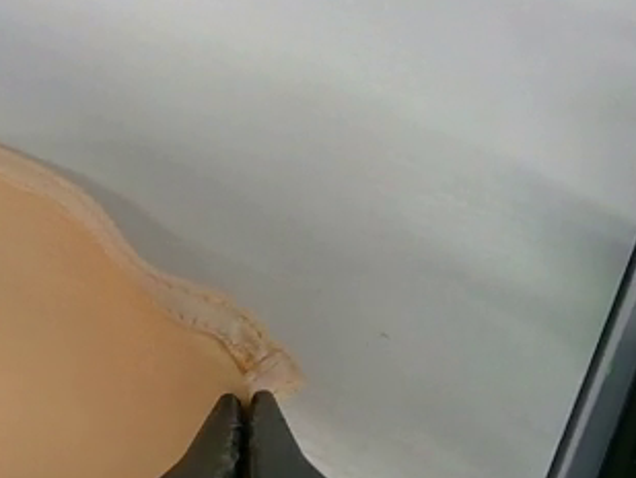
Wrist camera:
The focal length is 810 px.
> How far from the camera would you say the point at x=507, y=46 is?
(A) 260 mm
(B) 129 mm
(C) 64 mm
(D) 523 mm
A
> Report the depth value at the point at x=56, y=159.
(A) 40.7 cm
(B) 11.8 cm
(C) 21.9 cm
C
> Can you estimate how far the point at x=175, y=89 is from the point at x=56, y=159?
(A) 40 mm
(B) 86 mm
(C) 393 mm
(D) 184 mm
A
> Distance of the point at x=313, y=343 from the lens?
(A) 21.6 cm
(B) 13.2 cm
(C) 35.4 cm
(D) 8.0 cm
A
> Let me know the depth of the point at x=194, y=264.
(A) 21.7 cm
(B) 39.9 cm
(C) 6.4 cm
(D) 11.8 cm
A
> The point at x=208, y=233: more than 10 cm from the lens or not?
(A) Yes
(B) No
A
